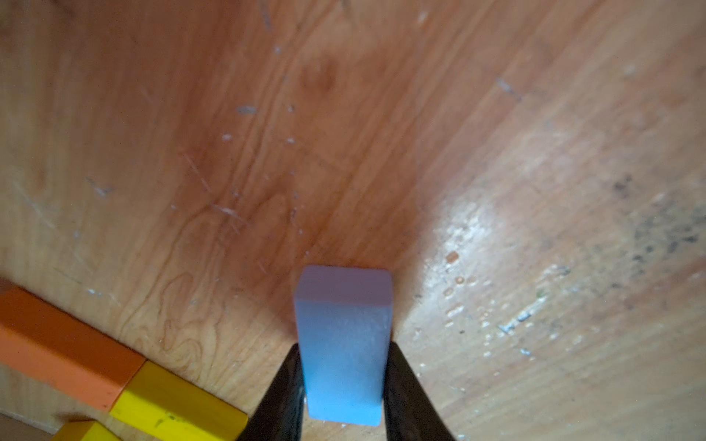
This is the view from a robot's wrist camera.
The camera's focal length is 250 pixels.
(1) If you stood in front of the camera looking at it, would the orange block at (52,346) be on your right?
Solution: yes
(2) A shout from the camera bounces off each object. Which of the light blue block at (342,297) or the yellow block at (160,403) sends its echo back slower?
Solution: the yellow block
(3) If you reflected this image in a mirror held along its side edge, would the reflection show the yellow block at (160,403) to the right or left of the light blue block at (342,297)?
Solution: right
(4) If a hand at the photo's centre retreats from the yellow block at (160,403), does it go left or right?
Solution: right
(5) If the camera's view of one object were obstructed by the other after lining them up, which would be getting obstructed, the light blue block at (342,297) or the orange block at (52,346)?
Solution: the orange block
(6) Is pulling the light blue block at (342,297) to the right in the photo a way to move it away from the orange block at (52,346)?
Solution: yes
